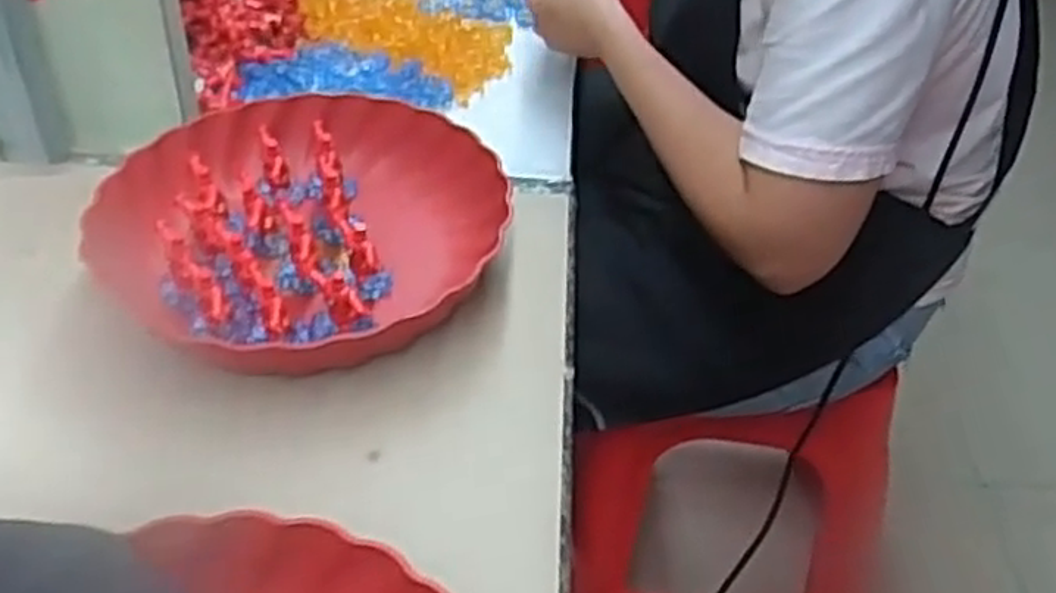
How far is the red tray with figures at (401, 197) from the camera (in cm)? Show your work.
Opposite edges: (81, 227), (507, 227)
True span ≈ 27.4 cm
Span in pixels = 507 - 81 = 426 px
Focal length ≈ 1000 px
Depth = focal length · true span / span in pixels = 1000 · 27.4 / 426 = 64.3 cm
